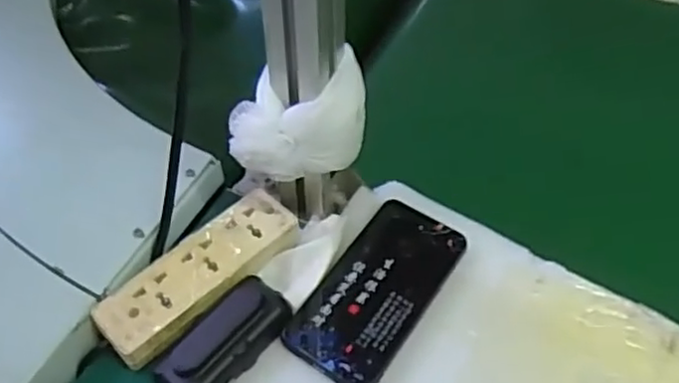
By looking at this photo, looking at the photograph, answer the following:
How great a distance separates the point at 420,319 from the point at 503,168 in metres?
0.42

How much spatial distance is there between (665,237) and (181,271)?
554 millimetres

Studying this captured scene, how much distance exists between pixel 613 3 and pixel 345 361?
58.4 centimetres

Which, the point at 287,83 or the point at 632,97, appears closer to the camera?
the point at 287,83

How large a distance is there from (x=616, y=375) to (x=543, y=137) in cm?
41.7

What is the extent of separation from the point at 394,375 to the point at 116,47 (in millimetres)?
475

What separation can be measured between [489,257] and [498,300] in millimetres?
36

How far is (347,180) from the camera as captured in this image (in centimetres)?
57.3

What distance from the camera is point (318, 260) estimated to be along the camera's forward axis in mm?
535

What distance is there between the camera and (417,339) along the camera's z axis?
49.7 cm

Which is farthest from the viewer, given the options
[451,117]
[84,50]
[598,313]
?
[451,117]

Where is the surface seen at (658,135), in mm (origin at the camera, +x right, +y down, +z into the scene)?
(355, -63, 798)

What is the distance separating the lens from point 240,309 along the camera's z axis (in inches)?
19.56

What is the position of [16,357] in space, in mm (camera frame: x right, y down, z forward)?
(-239, 123, 489)

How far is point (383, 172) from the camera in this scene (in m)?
0.90

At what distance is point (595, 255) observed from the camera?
0.83 meters

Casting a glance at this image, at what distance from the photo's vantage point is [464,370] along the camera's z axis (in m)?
0.49

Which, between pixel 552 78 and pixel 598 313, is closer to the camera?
pixel 598 313

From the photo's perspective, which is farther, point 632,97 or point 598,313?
point 632,97

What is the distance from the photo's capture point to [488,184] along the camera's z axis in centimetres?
88.1

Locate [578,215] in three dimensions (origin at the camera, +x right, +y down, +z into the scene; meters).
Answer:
(0.282, 0.028, 0.840)

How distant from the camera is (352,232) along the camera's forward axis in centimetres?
54.9

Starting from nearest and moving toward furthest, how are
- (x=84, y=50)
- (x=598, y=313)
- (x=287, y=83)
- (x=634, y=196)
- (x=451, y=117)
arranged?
(x=287, y=83)
(x=598, y=313)
(x=84, y=50)
(x=634, y=196)
(x=451, y=117)
